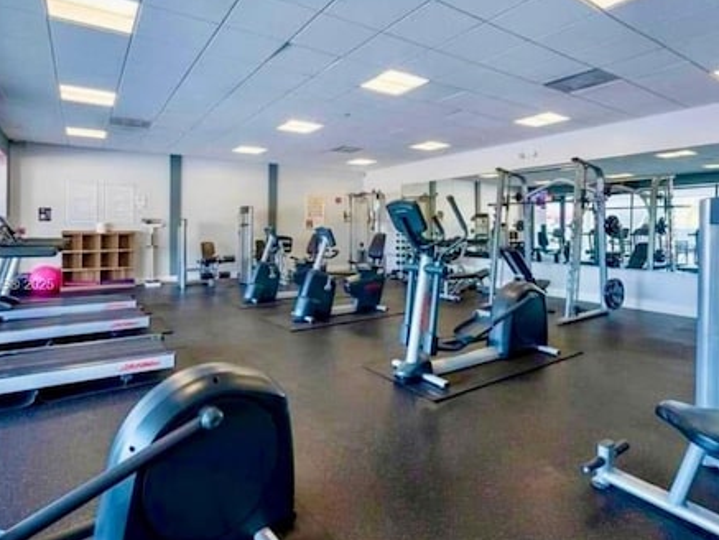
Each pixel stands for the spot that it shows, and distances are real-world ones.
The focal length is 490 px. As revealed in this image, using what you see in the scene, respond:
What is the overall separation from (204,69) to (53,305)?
11.5 ft

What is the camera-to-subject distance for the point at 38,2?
11.6ft

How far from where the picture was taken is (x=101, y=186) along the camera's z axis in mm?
9663

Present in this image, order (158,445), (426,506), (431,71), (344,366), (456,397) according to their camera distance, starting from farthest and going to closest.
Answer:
(431,71)
(344,366)
(456,397)
(426,506)
(158,445)

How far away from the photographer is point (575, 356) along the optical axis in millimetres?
4317

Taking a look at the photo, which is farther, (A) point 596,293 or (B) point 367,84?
(A) point 596,293

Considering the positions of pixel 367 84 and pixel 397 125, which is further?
pixel 397 125

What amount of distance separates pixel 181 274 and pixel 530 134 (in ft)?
21.4

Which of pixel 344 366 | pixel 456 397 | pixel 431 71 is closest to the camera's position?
pixel 456 397

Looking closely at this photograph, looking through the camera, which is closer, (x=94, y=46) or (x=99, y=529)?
(x=99, y=529)

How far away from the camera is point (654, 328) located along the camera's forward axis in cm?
550

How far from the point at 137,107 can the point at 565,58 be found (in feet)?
16.8

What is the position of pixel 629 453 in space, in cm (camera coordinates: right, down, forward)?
(141, 96, 247)

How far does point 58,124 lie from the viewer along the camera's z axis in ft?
24.4

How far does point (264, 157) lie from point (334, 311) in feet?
16.8

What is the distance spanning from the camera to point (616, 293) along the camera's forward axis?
638 centimetres

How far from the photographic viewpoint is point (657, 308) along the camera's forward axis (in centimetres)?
662

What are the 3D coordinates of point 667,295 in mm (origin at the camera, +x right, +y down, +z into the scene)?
(4217, 355, 6533)

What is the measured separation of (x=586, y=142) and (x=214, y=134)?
5.75 meters

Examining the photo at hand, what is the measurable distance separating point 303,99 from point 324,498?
4971mm

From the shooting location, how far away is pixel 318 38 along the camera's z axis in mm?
4115

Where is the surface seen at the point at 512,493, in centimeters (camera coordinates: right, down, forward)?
(67, 98, 209)

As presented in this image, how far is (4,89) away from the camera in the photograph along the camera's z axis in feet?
18.5
